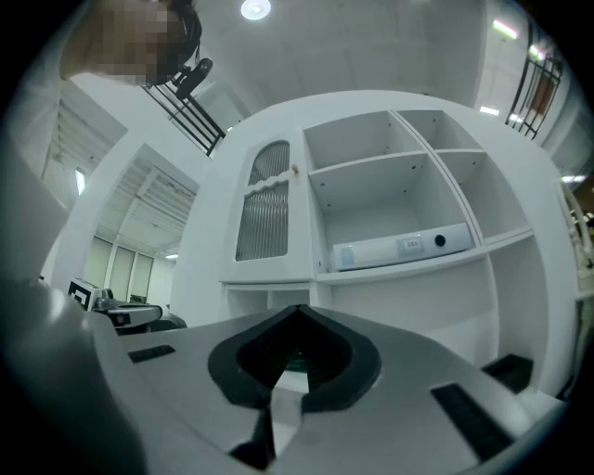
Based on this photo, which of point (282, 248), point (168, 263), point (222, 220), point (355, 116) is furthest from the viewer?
point (168, 263)

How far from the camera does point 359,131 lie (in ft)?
1.736

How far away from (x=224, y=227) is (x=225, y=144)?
5.020 ft

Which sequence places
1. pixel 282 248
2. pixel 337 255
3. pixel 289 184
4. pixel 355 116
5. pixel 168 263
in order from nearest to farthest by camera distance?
pixel 337 255
pixel 282 248
pixel 289 184
pixel 355 116
pixel 168 263

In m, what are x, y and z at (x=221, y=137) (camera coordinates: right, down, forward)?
(-1.270, -1.688, 1.903)

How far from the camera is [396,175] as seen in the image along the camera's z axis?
0.397 m

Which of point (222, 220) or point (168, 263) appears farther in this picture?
point (168, 263)

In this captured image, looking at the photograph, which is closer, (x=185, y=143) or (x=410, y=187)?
(x=410, y=187)

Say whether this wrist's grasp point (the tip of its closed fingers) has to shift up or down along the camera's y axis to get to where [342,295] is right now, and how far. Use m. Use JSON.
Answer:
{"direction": "down", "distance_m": 0.161}

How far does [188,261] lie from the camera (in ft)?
3.116

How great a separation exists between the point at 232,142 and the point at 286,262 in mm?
1956

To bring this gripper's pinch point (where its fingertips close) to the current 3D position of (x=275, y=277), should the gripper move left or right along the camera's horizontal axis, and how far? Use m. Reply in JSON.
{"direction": "left", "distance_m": 0.044}

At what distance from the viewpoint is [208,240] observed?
36.28 inches

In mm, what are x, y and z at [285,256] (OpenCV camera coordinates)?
(-27, 44, 328)

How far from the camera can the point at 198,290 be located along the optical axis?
79.4 centimetres

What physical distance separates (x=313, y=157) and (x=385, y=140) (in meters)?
0.379

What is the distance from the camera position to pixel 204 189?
1.280 meters

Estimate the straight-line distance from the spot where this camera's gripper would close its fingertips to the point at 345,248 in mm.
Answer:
225

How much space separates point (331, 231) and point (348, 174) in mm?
246

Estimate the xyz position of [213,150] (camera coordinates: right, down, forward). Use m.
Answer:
(-1.259, -1.312, 1.729)

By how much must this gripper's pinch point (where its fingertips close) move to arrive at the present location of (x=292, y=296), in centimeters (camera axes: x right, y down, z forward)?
(-0.9, 18.6, 44.1)

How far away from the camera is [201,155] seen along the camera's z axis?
1.398m

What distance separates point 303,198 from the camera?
0.368 meters

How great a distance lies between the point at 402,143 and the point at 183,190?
2.485 m

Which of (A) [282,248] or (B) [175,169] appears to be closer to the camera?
(A) [282,248]

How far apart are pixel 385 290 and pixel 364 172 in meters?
0.413

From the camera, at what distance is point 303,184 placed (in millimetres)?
388
